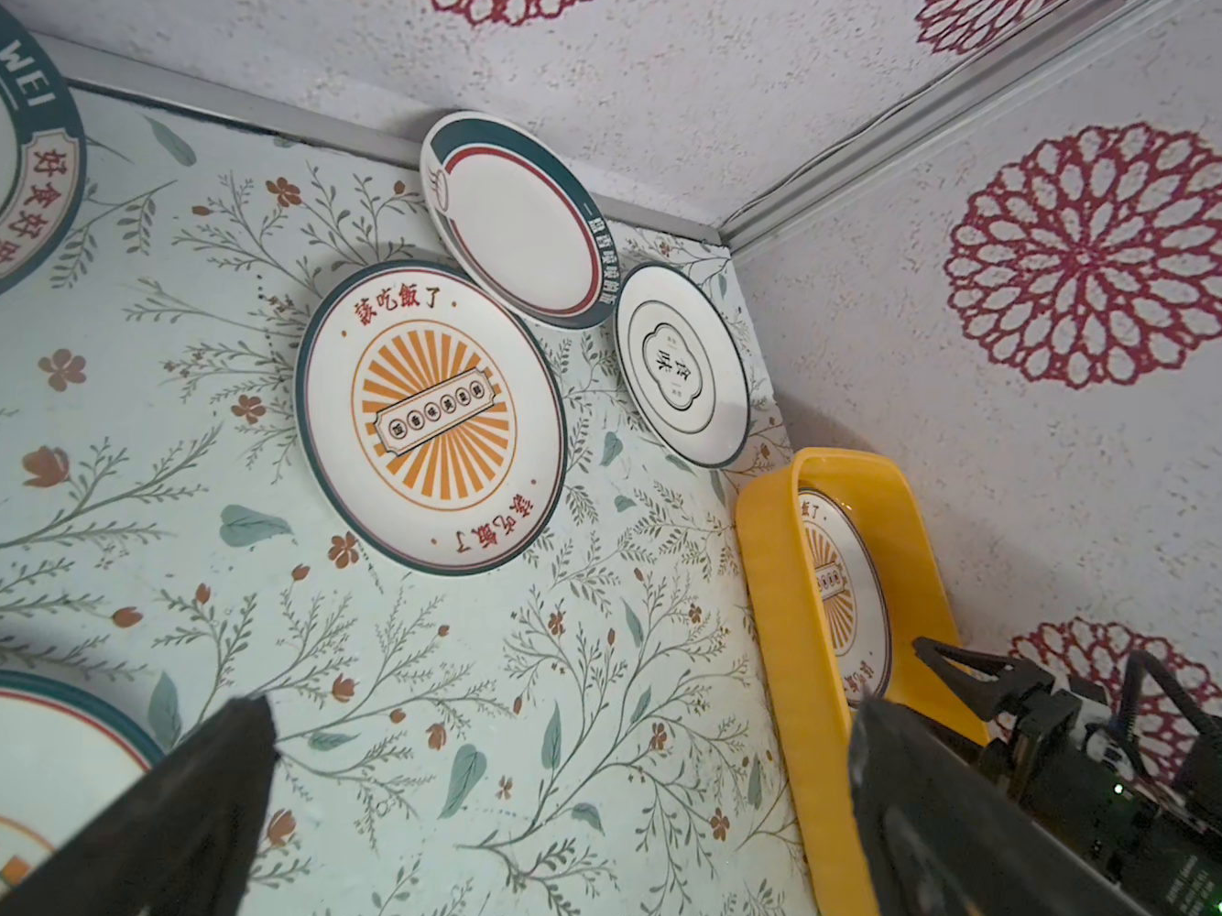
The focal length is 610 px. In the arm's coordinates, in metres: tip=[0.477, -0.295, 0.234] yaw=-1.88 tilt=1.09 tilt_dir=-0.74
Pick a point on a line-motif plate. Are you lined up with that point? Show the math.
Line-motif plate: pixel (424, 395)
Going straight down, the gripper lands at: (196, 728)
Gap right in the image ~ 0.083 m
Gap up in the image ~ 0.165 m
Image right, in the arm's axes = (cos(yaw), sin(yaw)) = (cos(-1.88), sin(-1.88)) = (-0.304, -0.953)
Image up, in the arm's axes = (-sin(yaw), cos(yaw)) = (0.953, -0.304)
Move = gap right * image right + gap up * image up = 0.083 * (-0.304, -0.953) + 0.165 * (0.953, -0.304) = (0.132, -0.129) m
New position = tip + move = (0.477, -0.295) + (0.132, -0.129) = (0.609, -0.424) m
Distance to move = sqrt(0.132**2 + (-0.129)**2) = 0.185 m
Lined up (within 0.02 m)? 0.185 >= 0.02, so no
